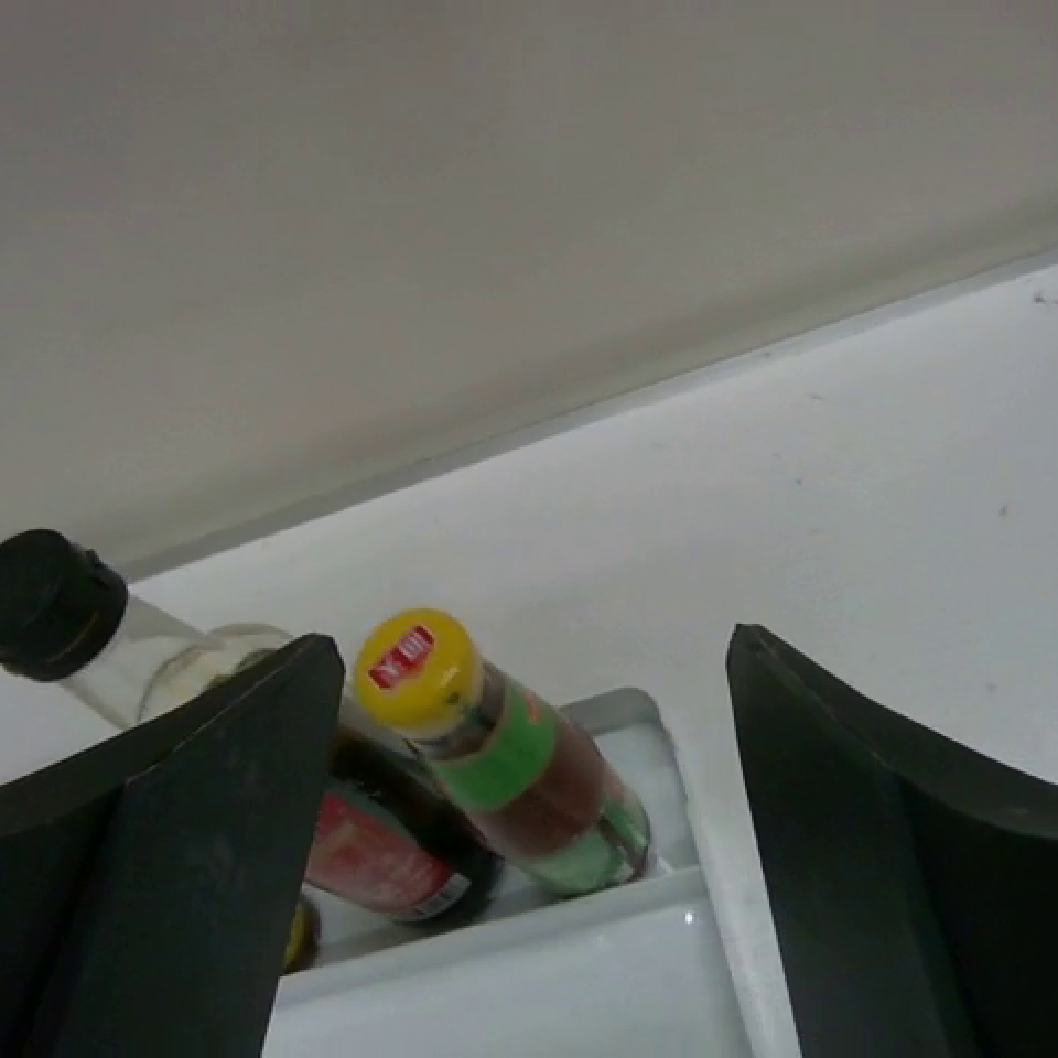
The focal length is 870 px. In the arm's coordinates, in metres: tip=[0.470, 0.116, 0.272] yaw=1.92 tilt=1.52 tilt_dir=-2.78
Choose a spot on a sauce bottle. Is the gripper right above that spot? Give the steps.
Sauce bottle: at (503, 761)
Spot straight below the gripper: (747, 947)
Gap right in the image ≈ -0.044 m
Gap up in the image ≈ 0.023 m
Image right, in the arm's axes = (cos(yaw), sin(yaw)) = (cos(1.92), sin(1.92)) = (-0.342, 0.940)
Image up, in the arm's axes = (-sin(yaw), cos(yaw)) = (-0.940, -0.342)
Move = gap right × image right + gap up × image up = -0.044 × (-0.342, 0.940) + 0.023 × (-0.940, -0.342) = (-0.007, -0.049) m
Goal = tip + move = (0.470, 0.116) + (-0.007, -0.049) = (0.463, 0.067) m
Length of the move = √((-0.007)² + (-0.049)²) = 0.049 m
Lined up (within 0.02 m)? 0.049 ≥ 0.02, so no
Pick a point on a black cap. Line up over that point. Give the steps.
Black cap: at (40, 605)
Spot straight below the gripper: (747, 947)
Gap right in the image ≈ -0.110 m
Gap up in the image ≈ 0.027 m
Image right, in the arm's axes = (cos(yaw), sin(yaw)) = (cos(1.92), sin(1.92)) = (-0.342, 0.940)
Image up, in the arm's axes = (-sin(yaw), cos(yaw)) = (-0.940, -0.342)
Move = gap right × image right + gap up × image up = -0.110 × (-0.342, 0.940) + 0.027 × (-0.940, -0.342) = (0.012, -0.113) m
Goal = tip + move = (0.470, 0.116) + (0.012, -0.113) = (0.482, 0.003) m
Length of the move = √(0.012² + (-0.113)²) = 0.114 m
Lined up before moving (within 0.02 m)? 0.114 ≥ 0.02, so no
